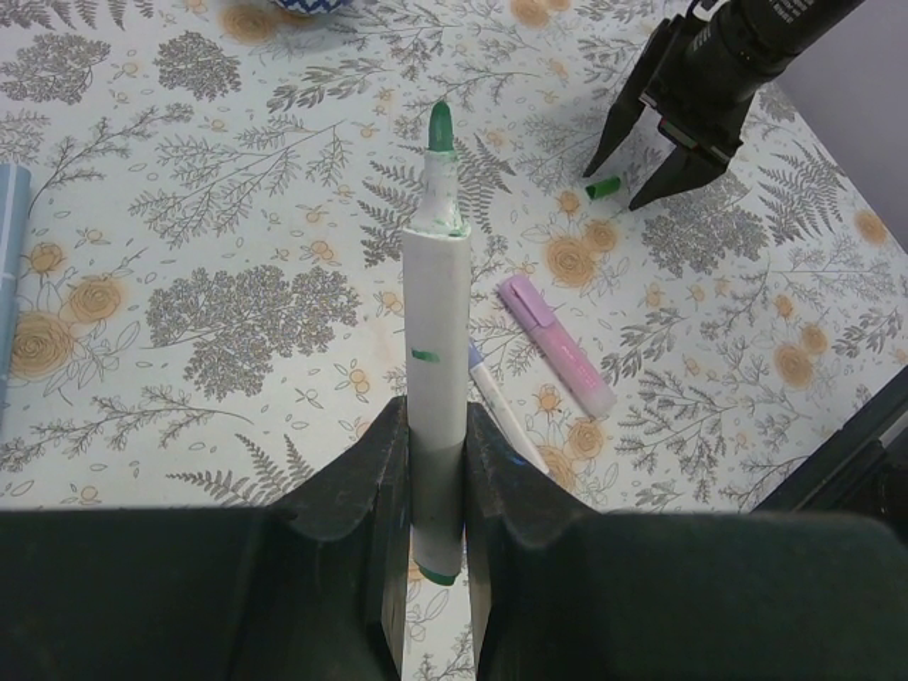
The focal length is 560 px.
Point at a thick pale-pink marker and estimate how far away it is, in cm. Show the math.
Position in the image: (531, 311)
Opposite edges: (508, 280), (607, 411)
Size in pixels = √((607 - 508)² + (411 - 280)²) = 164 px
Real size ≈ 11.8 cm
Distance = focal length · real size / size in pixels = 560 · 11.8 / 164 = 40.3 cm
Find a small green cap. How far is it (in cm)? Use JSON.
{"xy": [610, 185], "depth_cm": 47.8}
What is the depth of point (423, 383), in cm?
11.0
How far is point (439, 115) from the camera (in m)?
0.09
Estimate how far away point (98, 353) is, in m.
0.33
